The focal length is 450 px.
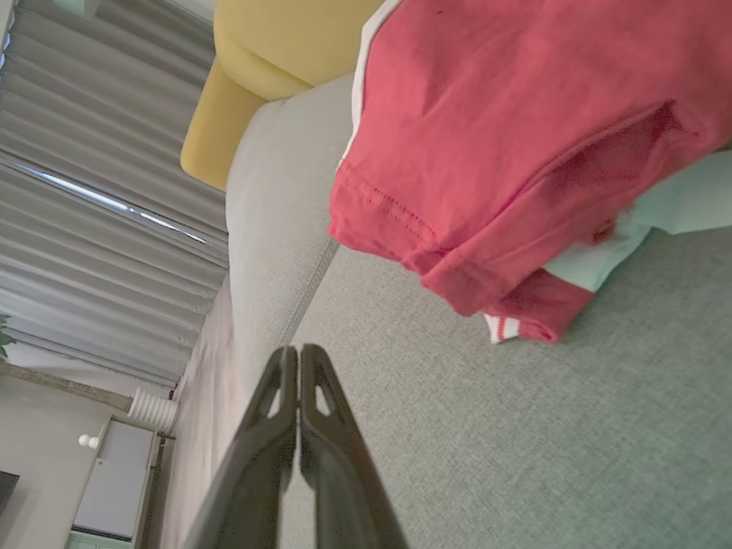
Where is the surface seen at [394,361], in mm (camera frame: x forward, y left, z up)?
(243, -15, -47)

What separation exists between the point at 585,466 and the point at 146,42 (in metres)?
3.770

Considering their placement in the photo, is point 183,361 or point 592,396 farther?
point 183,361

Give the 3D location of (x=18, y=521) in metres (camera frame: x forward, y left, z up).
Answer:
(2.076, 1.951, -1.388)

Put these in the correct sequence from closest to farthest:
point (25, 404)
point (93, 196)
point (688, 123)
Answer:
point (688, 123)
point (25, 404)
point (93, 196)

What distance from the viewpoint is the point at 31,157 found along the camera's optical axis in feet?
10.026

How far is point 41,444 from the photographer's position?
2.589 meters

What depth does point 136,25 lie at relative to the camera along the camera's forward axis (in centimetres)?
304.7

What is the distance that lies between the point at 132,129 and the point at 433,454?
369.2 centimetres

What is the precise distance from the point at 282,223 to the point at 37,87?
3.379 meters

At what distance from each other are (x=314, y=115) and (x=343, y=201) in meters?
0.729

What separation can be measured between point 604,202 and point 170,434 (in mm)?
3475

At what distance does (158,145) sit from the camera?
329.6 centimetres

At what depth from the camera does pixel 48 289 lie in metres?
3.341

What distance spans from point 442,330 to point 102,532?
8.497 feet

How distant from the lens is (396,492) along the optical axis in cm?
19.9

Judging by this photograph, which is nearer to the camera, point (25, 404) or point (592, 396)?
point (592, 396)

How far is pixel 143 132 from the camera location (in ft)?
10.640

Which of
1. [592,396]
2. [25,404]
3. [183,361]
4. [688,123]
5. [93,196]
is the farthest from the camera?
[183,361]

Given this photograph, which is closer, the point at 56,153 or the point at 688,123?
the point at 688,123

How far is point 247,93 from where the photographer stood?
254.4cm

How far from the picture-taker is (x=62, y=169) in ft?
10.313

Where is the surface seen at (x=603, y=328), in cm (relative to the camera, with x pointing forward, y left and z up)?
(15.9, -7.8, -1.8)
